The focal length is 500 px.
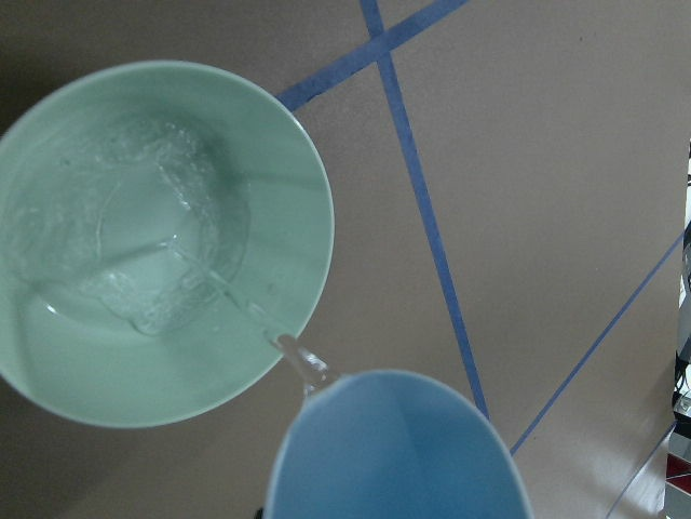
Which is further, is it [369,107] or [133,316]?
[369,107]

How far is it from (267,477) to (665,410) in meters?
0.763

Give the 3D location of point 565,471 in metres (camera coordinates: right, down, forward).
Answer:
(0.251, 0.245, 0.568)

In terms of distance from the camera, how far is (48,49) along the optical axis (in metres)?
0.161

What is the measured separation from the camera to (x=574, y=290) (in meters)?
0.458

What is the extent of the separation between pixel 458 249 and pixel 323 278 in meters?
0.153

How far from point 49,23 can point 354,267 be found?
0.172 metres

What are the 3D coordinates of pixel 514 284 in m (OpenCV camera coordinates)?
(0.131, 0.021, 0.387)

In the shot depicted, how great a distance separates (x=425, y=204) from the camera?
0.298 metres

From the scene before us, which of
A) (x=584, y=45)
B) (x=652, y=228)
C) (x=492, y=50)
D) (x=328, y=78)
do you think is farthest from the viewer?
(x=652, y=228)

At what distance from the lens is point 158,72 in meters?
0.143

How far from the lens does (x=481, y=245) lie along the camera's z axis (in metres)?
0.345

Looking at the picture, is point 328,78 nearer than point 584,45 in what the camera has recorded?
Yes

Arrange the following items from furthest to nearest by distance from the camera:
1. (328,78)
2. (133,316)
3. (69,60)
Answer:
1. (328,78)
2. (133,316)
3. (69,60)

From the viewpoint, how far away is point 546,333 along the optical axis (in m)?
0.445

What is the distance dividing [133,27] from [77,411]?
0.426 ft

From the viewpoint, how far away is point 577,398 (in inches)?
20.95

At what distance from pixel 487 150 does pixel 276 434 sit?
215 mm

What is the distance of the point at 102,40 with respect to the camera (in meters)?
0.170

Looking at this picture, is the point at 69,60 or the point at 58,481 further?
the point at 58,481

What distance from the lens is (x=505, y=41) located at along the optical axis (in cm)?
30.4

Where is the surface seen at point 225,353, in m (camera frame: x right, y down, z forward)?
(-0.048, 0.038, 0.200)

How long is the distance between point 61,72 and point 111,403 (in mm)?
111
